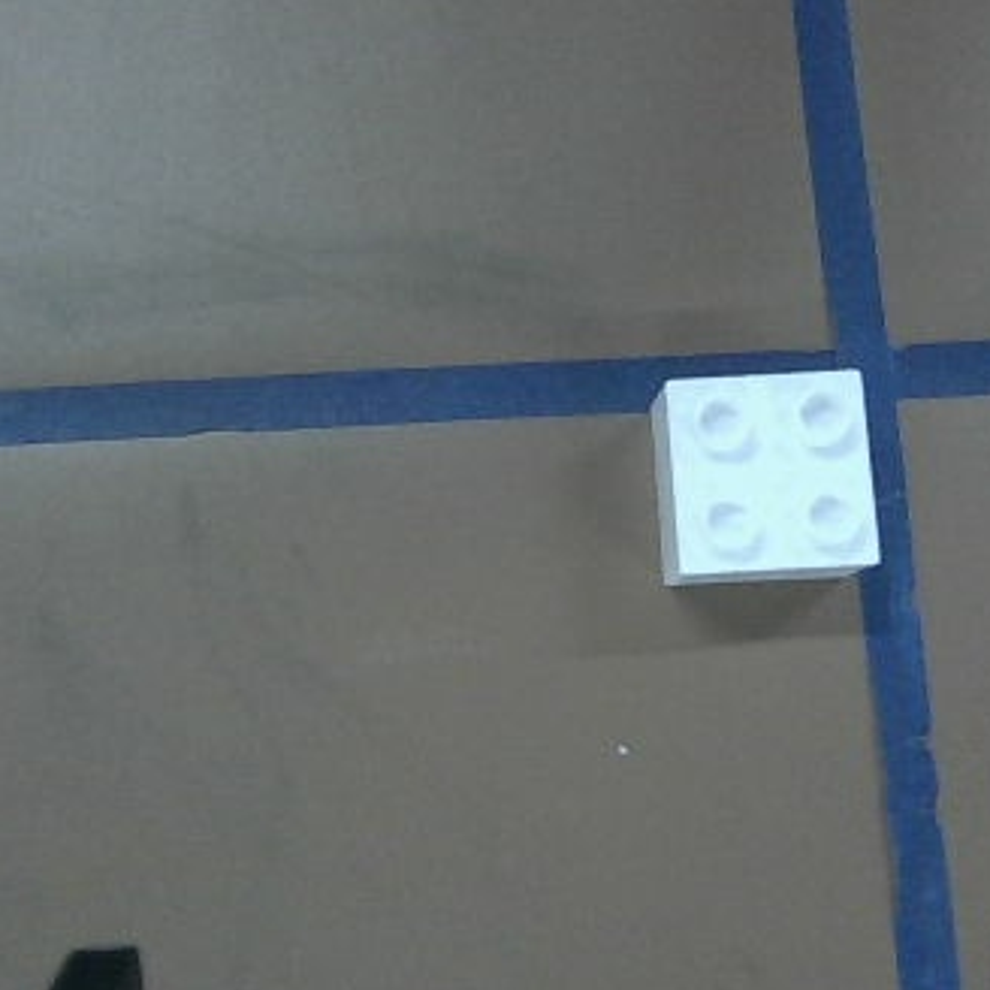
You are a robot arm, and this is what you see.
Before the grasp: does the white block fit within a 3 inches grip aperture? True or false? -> True
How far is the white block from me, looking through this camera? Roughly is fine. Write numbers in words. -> Nine inches
